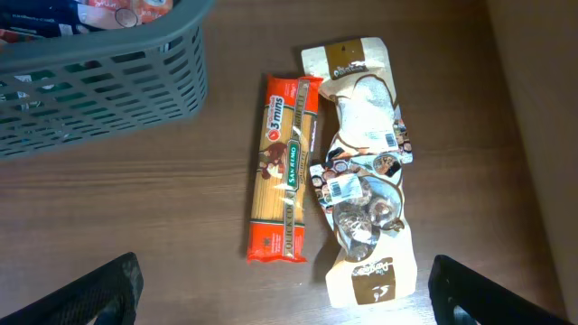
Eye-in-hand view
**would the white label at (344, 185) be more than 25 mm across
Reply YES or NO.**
YES

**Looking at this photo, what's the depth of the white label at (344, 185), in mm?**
465

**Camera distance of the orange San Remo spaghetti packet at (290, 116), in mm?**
464

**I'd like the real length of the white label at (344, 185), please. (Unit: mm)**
50

